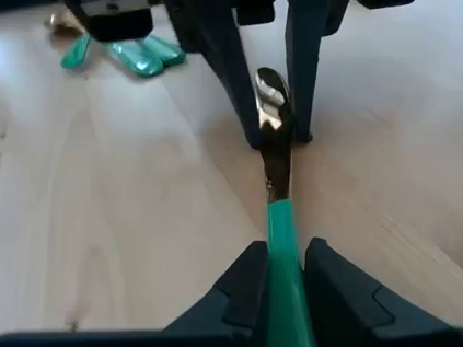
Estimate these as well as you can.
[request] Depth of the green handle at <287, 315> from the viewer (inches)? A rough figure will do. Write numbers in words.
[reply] four inches
